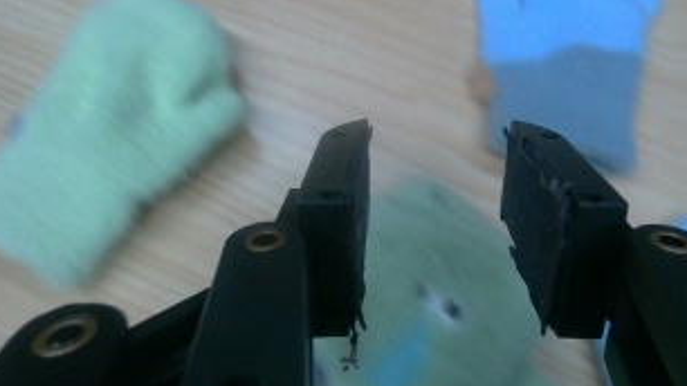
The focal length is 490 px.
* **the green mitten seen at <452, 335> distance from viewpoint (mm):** 146
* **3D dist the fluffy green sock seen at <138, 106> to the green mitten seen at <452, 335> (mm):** 137
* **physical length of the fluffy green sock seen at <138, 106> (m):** 0.107
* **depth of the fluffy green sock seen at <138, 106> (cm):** 17.9
